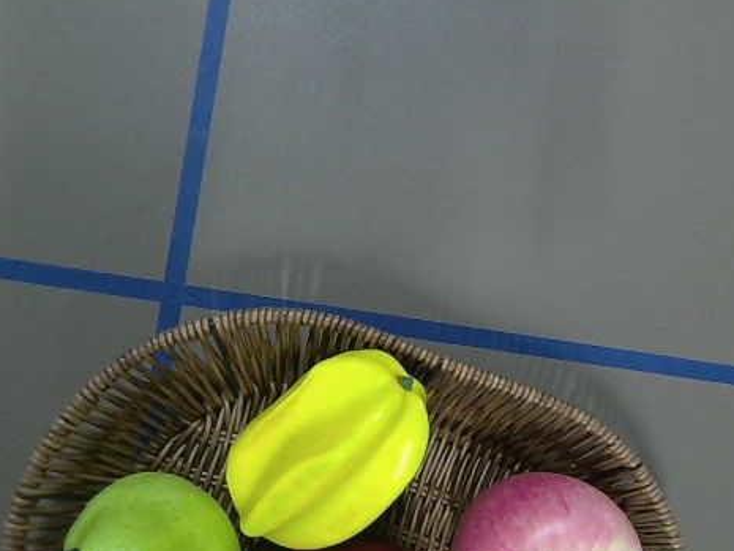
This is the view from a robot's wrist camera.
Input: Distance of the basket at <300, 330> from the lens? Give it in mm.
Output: 327 mm
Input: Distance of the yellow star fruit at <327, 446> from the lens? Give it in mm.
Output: 289 mm
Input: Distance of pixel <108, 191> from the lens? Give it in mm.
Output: 361 mm
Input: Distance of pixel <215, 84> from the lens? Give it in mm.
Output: 365 mm
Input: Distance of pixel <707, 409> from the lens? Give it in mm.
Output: 379 mm
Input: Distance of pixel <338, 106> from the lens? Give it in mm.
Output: 369 mm
